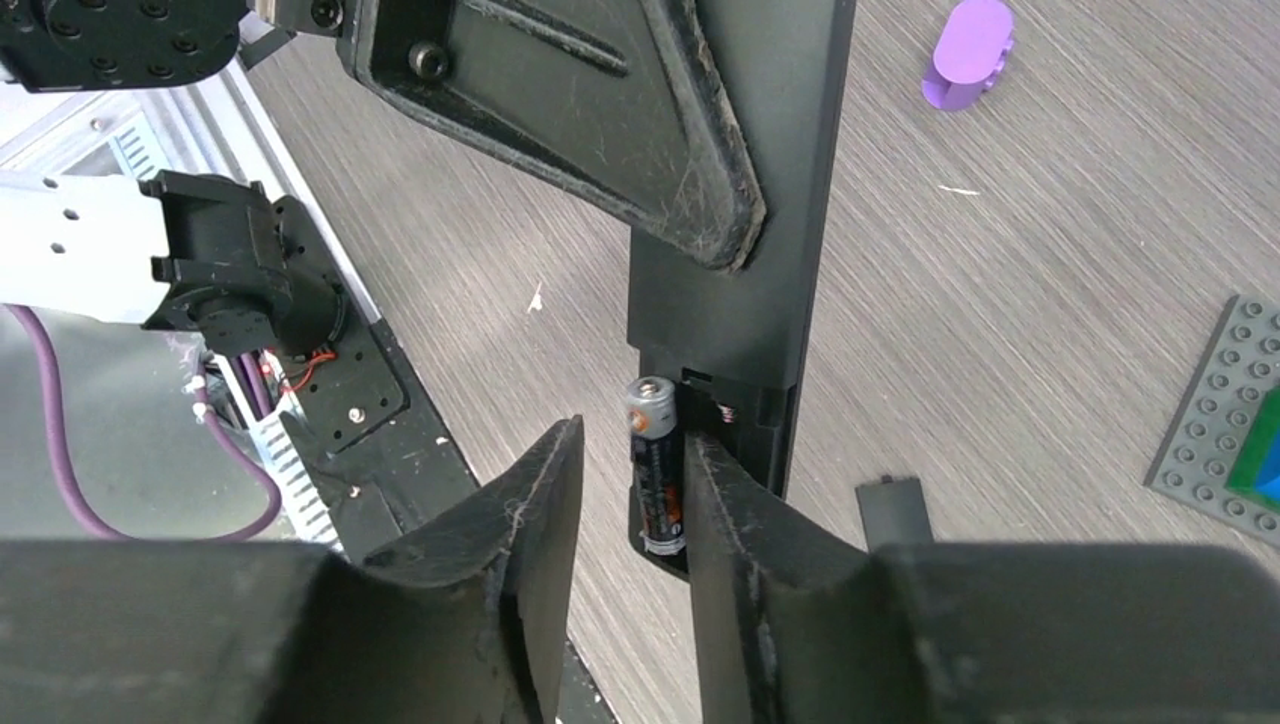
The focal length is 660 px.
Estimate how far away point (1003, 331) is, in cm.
40.6
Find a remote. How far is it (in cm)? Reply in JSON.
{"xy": [758, 309], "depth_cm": 11.9}
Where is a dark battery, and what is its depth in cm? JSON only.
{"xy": [657, 468], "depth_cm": 14.0}
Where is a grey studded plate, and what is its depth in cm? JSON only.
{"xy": [1226, 423], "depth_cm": 36.8}
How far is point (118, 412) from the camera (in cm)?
49.2
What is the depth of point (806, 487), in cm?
40.7
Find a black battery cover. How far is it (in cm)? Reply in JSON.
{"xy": [894, 506], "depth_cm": 39.2}
